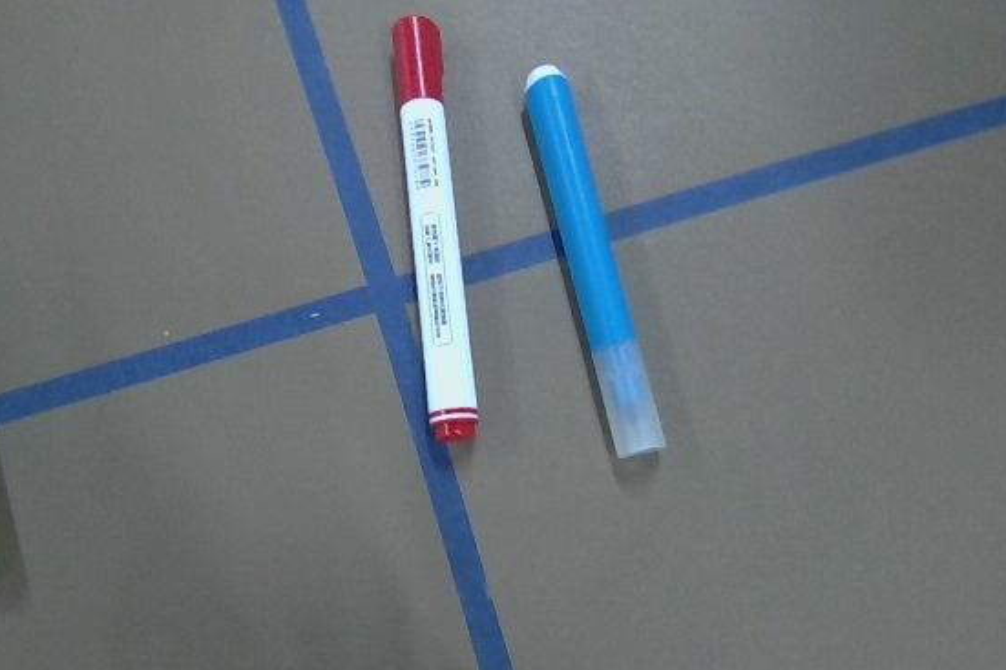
Keeping the blue pen seen at x=634, y=422 visible while masking the red cap seen at x=415, y=33, from which side of the image should a card slide in: right or left?
Options: left | right
left

Would the red cap seen at x=415, y=33 have to shift right in the image to move horizontally toward the blue pen seen at x=634, y=422?
Options: no | yes
yes

